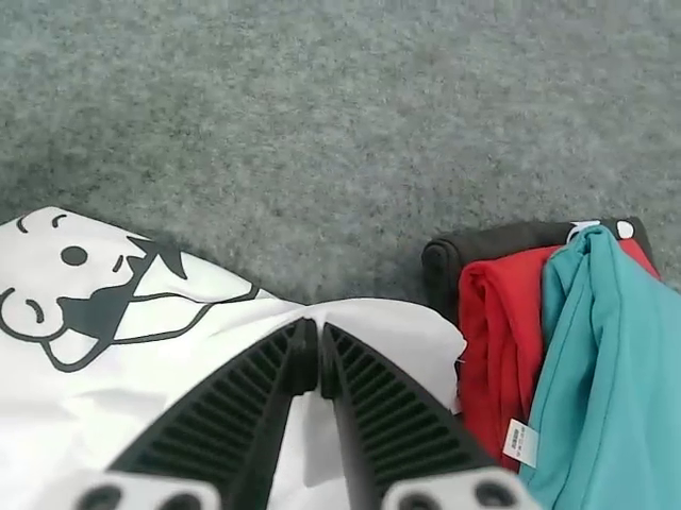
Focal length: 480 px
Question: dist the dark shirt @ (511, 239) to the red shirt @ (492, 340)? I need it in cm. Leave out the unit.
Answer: 7.1

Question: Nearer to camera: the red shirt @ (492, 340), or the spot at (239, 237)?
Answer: red shirt @ (492, 340)

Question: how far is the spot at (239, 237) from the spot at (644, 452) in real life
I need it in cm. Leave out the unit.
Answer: 21.0

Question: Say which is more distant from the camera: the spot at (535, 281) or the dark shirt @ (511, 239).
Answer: dark shirt @ (511, 239)

